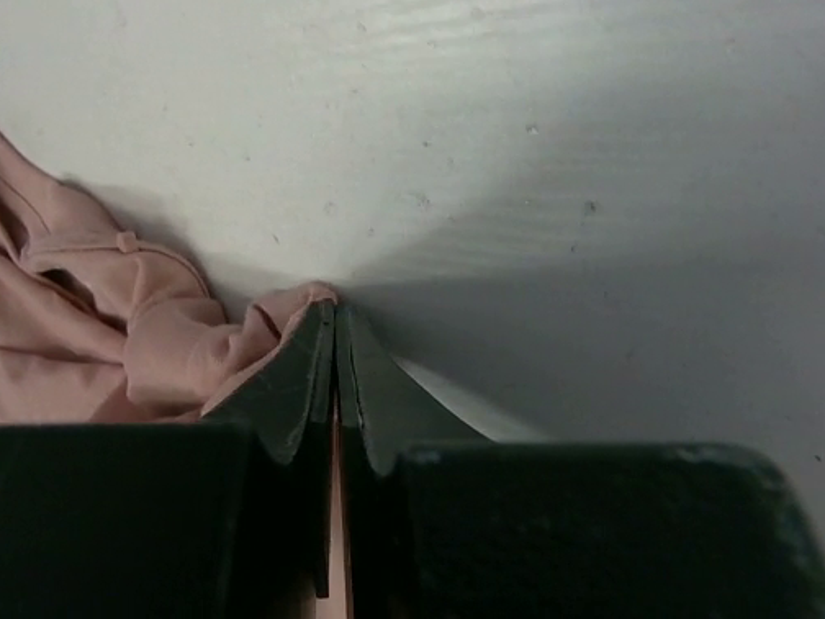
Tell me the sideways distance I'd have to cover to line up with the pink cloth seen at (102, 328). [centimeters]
7.7 centimeters to the left
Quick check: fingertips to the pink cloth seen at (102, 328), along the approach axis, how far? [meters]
0.029 meters
